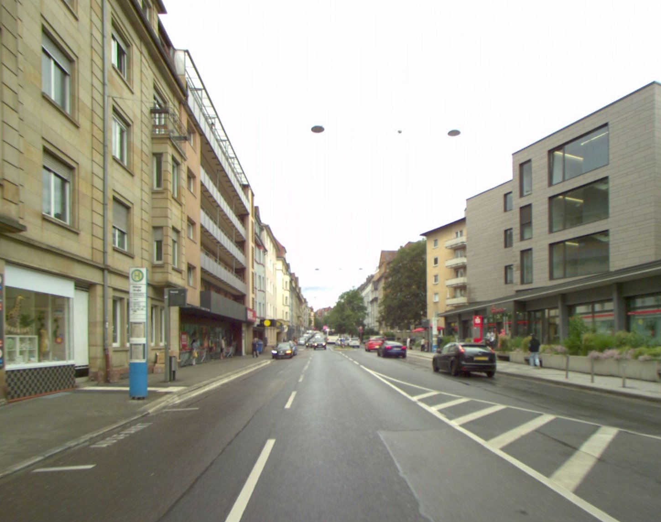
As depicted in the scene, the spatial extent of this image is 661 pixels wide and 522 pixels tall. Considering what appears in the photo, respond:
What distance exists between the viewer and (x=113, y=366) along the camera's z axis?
47.2 feet

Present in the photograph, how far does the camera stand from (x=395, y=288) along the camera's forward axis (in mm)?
73404

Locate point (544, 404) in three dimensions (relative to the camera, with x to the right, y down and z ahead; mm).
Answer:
(5438, 3630, 10068)

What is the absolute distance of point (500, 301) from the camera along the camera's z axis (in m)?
34.6

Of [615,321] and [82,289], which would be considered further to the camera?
[615,321]

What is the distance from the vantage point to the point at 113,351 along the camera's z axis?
47.4 ft

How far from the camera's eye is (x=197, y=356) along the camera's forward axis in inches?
913

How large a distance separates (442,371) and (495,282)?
2615 centimetres

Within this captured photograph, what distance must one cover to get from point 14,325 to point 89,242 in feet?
11.3

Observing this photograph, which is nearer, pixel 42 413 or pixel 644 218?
pixel 42 413

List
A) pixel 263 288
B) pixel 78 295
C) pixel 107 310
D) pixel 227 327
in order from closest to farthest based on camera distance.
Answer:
pixel 78 295 → pixel 107 310 → pixel 227 327 → pixel 263 288

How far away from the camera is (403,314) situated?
223ft

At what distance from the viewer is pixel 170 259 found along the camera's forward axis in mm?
18892

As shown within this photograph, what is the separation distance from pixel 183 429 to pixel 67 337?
6.89m

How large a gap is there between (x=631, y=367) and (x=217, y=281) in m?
26.1

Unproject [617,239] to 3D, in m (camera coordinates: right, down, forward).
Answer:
(18.43, -1.19, 27.46)

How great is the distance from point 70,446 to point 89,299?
8.06m

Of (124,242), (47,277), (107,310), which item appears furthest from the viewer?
(124,242)

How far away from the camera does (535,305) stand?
3082 centimetres

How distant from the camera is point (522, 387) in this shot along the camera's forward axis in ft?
45.0

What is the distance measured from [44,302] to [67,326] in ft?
3.11

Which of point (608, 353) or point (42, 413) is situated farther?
point (608, 353)

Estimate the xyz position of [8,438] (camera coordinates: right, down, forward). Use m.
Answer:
(-5.79, 3.18, 7.00)
